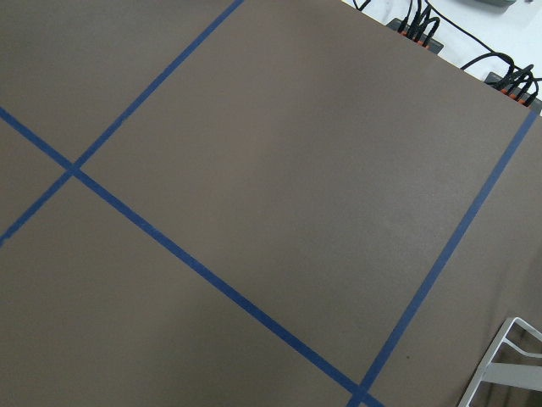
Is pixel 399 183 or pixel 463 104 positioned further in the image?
pixel 463 104

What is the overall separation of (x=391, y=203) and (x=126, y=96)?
344 millimetres

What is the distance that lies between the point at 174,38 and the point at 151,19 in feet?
0.15

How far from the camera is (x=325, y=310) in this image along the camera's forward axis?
40.5 cm

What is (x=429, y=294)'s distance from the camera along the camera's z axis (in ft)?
1.35

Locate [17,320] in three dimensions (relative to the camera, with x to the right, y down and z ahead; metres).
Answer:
(-0.258, 0.120, 0.396)

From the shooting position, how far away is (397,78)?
500mm

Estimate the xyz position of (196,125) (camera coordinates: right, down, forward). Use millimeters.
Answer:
(-91, -93, 473)

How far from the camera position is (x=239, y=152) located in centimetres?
46.2

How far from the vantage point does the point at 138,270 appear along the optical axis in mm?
415

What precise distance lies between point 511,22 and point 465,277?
1.635ft

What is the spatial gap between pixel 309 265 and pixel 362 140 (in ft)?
0.54

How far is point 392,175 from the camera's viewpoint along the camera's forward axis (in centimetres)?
45.6

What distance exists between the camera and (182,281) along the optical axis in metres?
0.41

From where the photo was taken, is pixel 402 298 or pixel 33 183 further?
pixel 33 183

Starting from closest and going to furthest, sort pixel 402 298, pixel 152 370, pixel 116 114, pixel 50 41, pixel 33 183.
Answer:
1. pixel 152 370
2. pixel 402 298
3. pixel 33 183
4. pixel 116 114
5. pixel 50 41

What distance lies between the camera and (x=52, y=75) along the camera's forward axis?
491 millimetres

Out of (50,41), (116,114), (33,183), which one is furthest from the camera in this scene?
(50,41)

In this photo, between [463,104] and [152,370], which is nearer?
[152,370]

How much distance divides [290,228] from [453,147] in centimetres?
22.2

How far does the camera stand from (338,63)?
50.5 cm

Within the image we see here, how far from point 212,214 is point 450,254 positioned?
26.4 centimetres

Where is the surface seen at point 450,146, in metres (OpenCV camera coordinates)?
(0.214, -0.067, 0.470)
